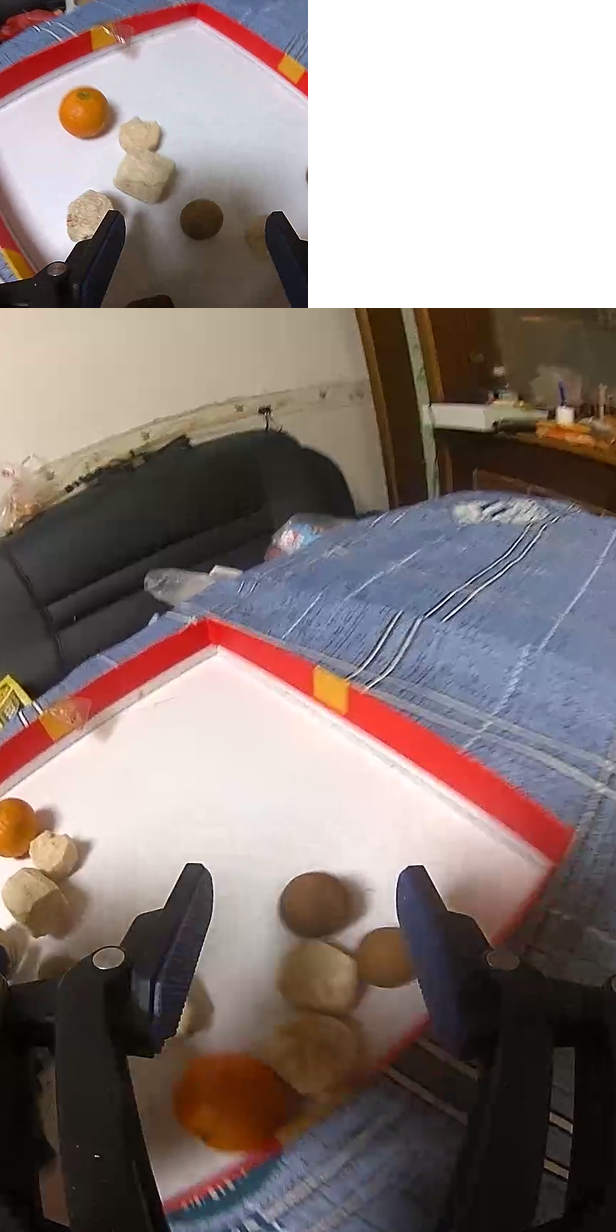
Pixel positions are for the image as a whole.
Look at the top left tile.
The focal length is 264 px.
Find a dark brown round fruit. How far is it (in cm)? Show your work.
Location: (201, 218)
Opposite edges: (179, 220), (223, 220)
Span in pixels = 223 - 179 = 44 px
Physical span ≈ 2.5 cm
Depth = focal length * physical span / span in pixels = 264 * 2.5 / 44 = 15.0 cm
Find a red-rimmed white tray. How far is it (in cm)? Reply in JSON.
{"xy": [292, 70], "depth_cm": 23.1}
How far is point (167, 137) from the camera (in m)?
0.177
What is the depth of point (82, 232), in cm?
11.4
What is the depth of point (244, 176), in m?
0.174
